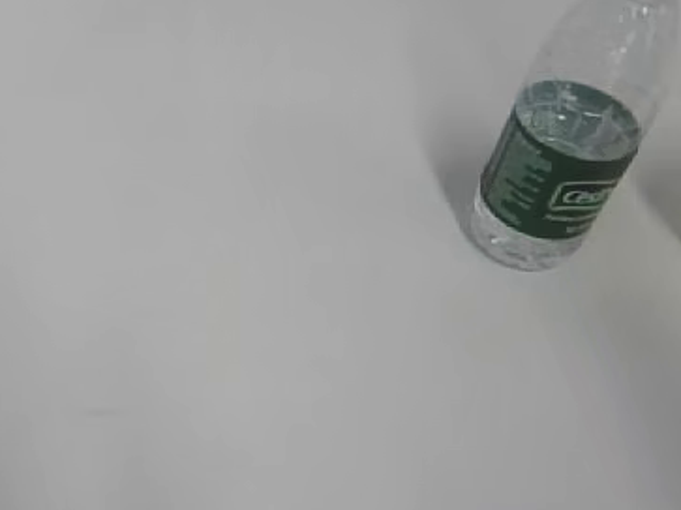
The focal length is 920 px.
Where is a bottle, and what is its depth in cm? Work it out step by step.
Position in the image: (567, 135)
Edge pixels: (537, 56), (655, 115)
Span in the image = sqrt((655 - 537)**2 + (115 - 56)**2) = 132 px
Actual span ~ 5.6 cm
Depth = focal length * actual span / span in the image = 920 * 5.6 / 132 = 39.0 cm
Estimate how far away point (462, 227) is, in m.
0.492
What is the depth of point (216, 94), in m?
0.547
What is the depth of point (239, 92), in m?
0.548
